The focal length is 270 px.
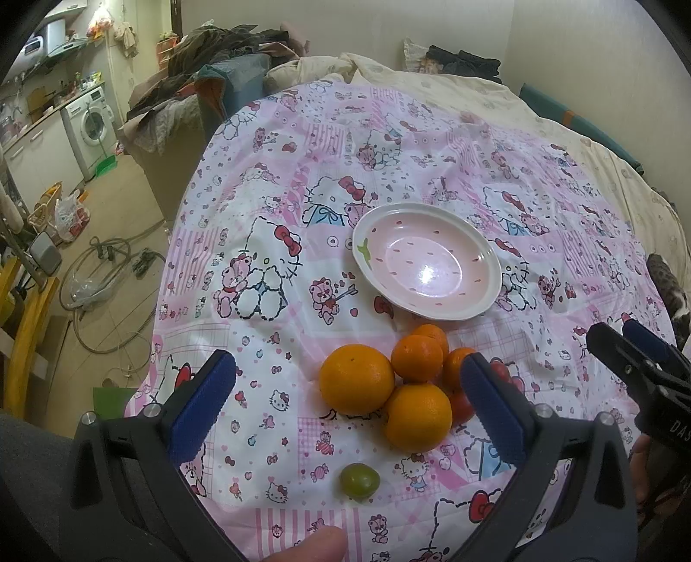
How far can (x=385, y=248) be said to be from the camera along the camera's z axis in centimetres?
34.8

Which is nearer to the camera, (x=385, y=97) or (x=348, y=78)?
(x=385, y=97)

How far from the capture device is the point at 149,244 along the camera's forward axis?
3.130 feet

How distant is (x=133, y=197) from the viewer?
1186 mm

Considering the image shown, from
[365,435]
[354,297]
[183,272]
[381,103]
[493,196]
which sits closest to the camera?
[365,435]

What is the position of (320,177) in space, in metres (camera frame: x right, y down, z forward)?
(-0.046, -0.172, 0.432)

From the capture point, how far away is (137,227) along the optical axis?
102.0 cm

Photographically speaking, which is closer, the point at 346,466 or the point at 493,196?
the point at 346,466

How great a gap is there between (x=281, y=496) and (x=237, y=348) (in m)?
0.139

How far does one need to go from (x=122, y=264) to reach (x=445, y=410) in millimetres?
1313

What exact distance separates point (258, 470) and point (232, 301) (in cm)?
16.5

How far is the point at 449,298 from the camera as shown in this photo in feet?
1.005

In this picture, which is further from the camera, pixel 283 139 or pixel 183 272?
pixel 283 139

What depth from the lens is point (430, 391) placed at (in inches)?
7.64

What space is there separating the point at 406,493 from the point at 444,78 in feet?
5.004

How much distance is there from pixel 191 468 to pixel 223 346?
0.401ft

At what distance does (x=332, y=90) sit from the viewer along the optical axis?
625 millimetres

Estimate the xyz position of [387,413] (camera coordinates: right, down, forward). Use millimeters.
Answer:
(32, 109, 194)

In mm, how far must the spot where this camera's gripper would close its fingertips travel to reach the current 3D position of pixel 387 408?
102

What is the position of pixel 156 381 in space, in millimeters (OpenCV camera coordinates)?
(-219, 119, 231)

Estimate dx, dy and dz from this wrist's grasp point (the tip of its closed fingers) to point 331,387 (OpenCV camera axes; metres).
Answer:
(-0.013, 0.053, 0.069)

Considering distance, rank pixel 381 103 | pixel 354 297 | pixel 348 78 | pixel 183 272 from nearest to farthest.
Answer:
pixel 354 297
pixel 183 272
pixel 381 103
pixel 348 78

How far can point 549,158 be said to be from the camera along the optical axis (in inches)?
24.15

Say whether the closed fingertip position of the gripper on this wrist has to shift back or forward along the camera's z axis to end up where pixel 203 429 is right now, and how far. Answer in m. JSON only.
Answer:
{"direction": "back", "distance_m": 0.059}

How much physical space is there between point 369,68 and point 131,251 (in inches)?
50.46

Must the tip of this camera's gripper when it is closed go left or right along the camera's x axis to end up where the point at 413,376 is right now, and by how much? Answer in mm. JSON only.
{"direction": "right", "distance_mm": 54}

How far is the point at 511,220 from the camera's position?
16.07 inches
